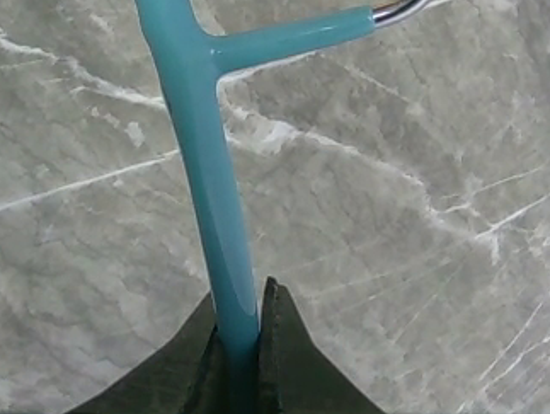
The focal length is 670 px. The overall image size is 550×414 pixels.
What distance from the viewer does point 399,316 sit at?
0.326 m

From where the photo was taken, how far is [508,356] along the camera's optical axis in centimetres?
37.6

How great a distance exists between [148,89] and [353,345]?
15.9cm

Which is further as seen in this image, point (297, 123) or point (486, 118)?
point (486, 118)

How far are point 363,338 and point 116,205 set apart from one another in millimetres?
142

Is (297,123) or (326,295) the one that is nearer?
(297,123)

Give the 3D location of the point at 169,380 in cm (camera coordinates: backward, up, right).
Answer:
(-9.0, -2.3, -1.4)

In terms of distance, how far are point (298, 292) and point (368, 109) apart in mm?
84

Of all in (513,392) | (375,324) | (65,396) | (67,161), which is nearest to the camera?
(67,161)

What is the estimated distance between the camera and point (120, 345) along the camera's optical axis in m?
0.261

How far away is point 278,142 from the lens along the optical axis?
10.34 inches

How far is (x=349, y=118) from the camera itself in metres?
0.274

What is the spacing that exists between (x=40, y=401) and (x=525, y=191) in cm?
24.5

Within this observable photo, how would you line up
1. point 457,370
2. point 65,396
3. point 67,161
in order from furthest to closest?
point 457,370 > point 65,396 > point 67,161

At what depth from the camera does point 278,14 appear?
0.801 feet

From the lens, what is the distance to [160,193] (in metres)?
0.248

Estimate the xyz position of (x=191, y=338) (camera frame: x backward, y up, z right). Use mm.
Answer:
(-108, -21, -13)

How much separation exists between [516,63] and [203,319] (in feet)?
0.782

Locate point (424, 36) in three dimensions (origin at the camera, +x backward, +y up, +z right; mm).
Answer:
(-277, 70, 62)

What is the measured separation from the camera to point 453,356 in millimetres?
355

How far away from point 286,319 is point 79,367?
164mm

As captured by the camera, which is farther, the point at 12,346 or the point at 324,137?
the point at 324,137

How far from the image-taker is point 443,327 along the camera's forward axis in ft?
1.127
